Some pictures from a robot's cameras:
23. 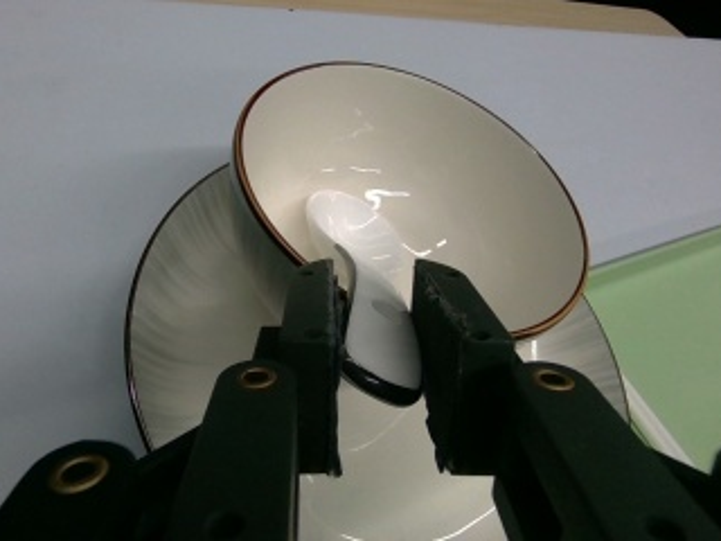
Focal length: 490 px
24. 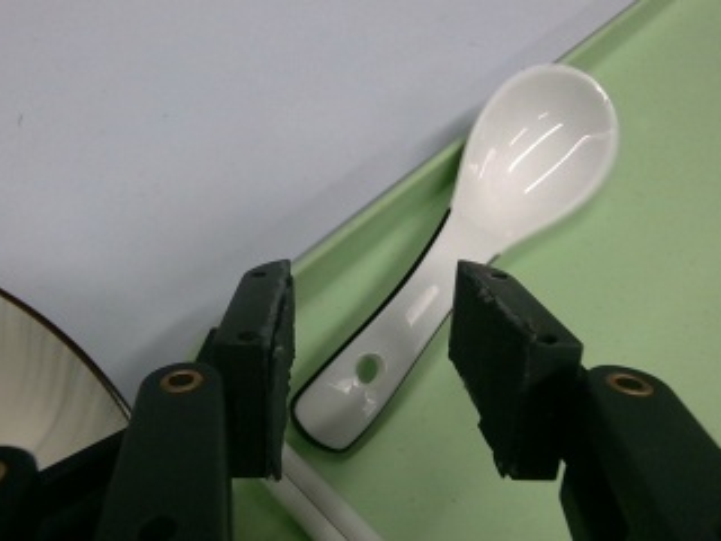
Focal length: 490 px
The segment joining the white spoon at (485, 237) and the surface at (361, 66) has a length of 8.8 centimetres.
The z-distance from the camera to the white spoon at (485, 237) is 15.3 centimetres.
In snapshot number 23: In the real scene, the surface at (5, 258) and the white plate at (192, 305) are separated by 7.0 centimetres, point to point.
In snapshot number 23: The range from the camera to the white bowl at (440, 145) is 19.2 centimetres.
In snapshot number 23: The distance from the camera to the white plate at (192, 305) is 16.6 centimetres.
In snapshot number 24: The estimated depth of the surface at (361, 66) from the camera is 19.2 centimetres.
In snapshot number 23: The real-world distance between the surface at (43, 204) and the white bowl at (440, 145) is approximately 15.6 centimetres.
